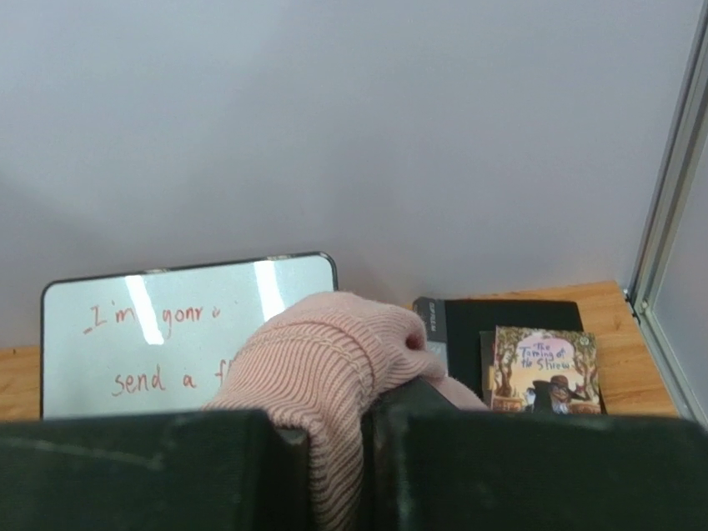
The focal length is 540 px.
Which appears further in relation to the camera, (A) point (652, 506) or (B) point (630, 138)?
(B) point (630, 138)

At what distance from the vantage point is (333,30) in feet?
1.865

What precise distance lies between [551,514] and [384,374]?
6.5cm

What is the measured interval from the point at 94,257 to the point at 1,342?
0.322m

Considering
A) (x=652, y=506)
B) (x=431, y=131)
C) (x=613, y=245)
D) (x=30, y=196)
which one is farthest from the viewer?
(x=613, y=245)

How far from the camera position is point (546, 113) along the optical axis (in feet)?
2.101

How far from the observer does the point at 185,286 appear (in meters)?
0.725

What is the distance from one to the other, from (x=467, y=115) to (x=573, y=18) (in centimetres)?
14.9

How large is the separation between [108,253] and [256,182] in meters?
0.270

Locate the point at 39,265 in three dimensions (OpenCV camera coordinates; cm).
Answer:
(-48.1, 0.0, 81.7)

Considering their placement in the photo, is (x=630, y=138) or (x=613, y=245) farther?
(x=613, y=245)

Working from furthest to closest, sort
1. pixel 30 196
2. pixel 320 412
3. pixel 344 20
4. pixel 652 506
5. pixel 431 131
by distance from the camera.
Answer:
pixel 30 196 > pixel 431 131 > pixel 344 20 > pixel 320 412 > pixel 652 506

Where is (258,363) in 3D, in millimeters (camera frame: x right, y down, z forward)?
(-17, 18, 97)

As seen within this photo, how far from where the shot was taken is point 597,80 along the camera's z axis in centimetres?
60.9

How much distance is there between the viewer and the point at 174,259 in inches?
31.84

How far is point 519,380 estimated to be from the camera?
2.343ft

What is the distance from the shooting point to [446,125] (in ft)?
2.134

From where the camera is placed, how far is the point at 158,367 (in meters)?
0.713

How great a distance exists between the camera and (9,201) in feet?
2.391

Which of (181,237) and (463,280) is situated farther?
(463,280)

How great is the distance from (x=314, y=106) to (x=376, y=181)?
0.437ft

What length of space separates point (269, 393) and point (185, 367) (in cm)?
66.6

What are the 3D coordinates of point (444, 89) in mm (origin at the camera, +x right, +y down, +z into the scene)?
(104, -204, 618)
